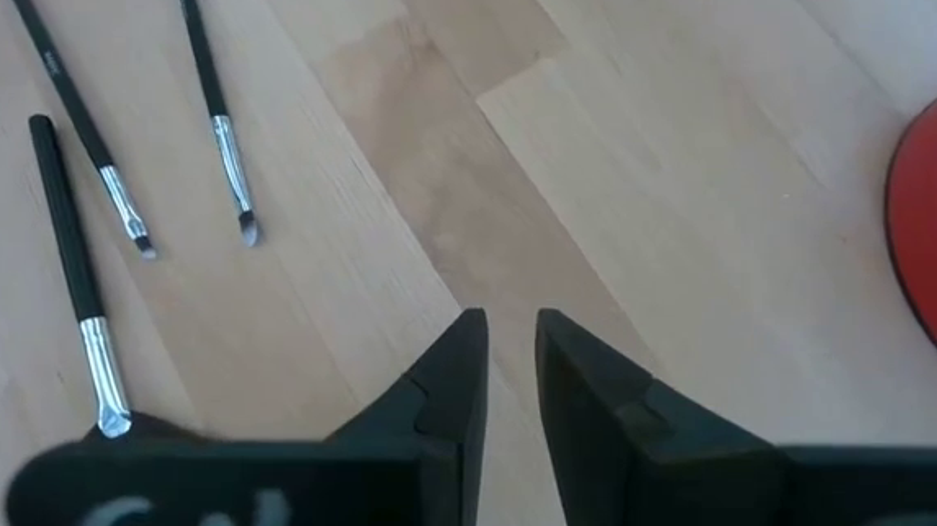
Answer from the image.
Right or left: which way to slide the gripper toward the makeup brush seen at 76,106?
Left
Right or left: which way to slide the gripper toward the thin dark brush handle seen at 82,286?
Left
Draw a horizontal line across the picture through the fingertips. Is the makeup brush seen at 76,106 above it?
Yes
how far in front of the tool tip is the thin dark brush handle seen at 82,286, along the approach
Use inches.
About 2.7 in
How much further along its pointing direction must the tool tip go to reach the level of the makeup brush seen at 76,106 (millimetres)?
About 111 mm
